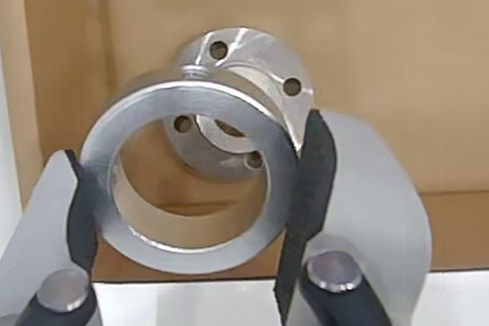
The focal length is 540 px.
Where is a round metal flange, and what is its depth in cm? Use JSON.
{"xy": [211, 145], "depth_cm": 19.9}
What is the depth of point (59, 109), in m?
0.16
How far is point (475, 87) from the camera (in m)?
0.20
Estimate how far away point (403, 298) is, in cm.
8.5
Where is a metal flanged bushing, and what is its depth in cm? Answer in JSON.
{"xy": [176, 243], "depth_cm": 12.3}
